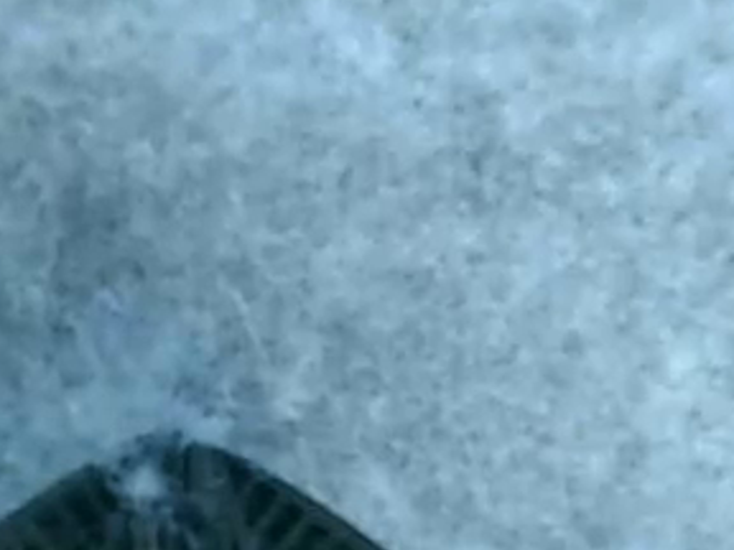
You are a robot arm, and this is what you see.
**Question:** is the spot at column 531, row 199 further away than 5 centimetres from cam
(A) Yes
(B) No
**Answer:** A

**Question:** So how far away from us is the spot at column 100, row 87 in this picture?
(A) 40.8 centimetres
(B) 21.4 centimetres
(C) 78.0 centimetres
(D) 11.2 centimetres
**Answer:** D

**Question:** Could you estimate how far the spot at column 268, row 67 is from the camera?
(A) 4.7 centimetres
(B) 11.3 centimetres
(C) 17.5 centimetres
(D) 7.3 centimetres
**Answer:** B

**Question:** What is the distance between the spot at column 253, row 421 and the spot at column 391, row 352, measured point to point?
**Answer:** 1.6 centimetres

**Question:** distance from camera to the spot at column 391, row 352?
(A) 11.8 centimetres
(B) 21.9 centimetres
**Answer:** A

